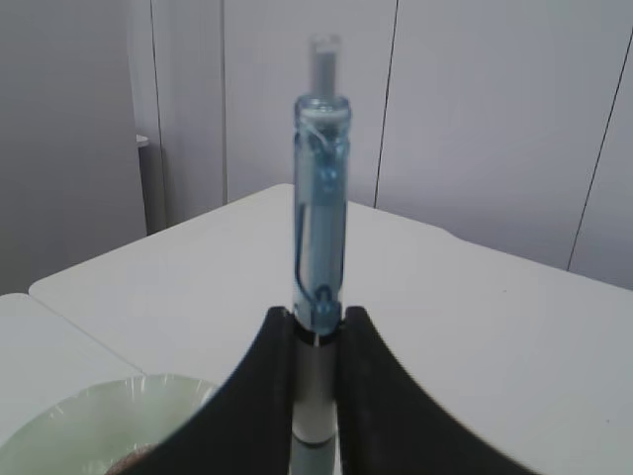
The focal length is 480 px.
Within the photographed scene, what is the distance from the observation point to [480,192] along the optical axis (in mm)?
949

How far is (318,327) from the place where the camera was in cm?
10.7

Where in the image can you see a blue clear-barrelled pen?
(317, 199)

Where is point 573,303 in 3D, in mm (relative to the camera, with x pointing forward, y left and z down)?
(723, -376, 126)

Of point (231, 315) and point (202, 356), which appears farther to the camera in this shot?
point (231, 315)

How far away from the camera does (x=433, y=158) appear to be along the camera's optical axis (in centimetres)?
98.3

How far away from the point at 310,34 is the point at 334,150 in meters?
1.033

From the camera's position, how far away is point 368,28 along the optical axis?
0.973m

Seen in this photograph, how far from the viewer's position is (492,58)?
865 mm

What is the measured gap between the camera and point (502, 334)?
2.121ft

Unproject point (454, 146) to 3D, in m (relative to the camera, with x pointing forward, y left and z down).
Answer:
(0.951, -0.266, -0.139)

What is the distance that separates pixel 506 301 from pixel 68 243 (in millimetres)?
1109

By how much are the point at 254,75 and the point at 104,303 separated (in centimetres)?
69.0

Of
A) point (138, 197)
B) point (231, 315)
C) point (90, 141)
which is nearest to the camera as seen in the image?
point (231, 315)

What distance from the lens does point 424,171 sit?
100.2 cm

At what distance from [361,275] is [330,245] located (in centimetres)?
68.7

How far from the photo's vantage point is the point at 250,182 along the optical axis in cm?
129.8

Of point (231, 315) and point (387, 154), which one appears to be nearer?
point (231, 315)
